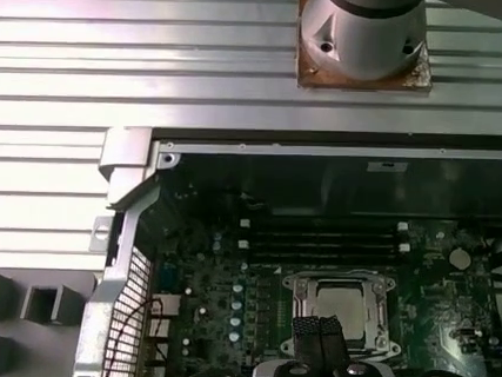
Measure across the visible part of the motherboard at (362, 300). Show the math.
Real size ≈ 30.4 cm
Opposite edges: (151, 305), (494, 298)
Size in the image = √((494 − 151)² + (305 − 298)²) = 343 px
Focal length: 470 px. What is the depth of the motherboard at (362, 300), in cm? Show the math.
Distance from the camera = focal length × real size / size in the image = 470 × 30.4 / 343 = 41.7 cm
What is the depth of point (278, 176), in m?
0.37
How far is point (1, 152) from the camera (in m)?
0.51
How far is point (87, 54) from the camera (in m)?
0.57
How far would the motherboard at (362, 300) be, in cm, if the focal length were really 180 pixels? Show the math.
Distance from the camera = focal length × real size / size in the image = 180 × 30.4 / 343 = 16.0 cm
